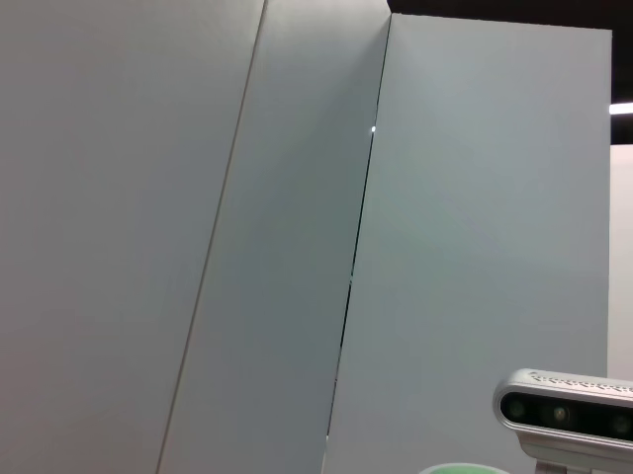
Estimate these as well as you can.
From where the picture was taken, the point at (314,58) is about 84.1 cm away.
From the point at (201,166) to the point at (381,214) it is 47.9 cm.
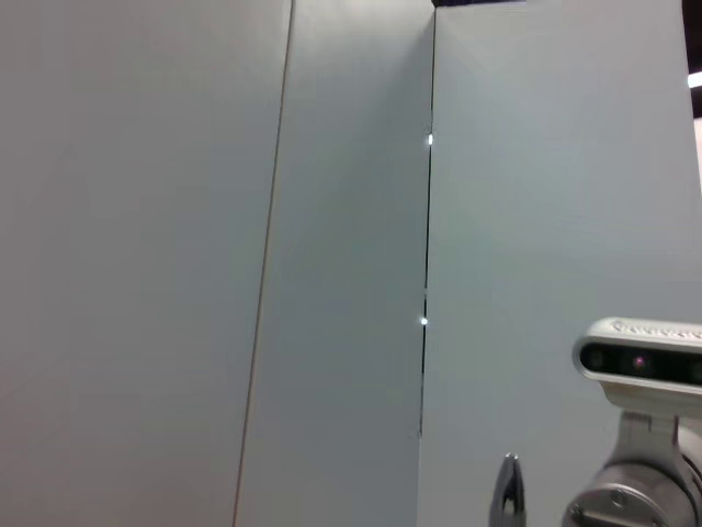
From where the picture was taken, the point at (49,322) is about 46.5 cm away.
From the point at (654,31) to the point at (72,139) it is 92.3 cm.
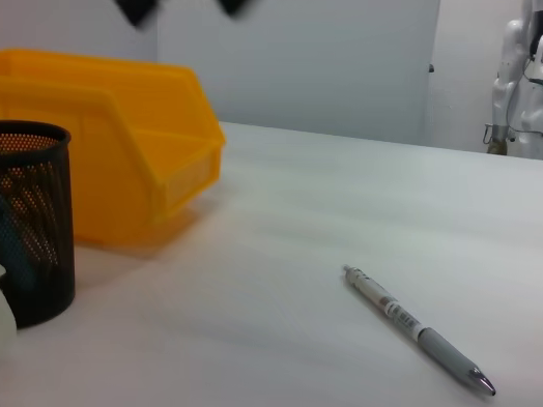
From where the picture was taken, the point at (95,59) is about 55.7 cm away.
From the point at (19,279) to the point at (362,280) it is 21.4 cm.
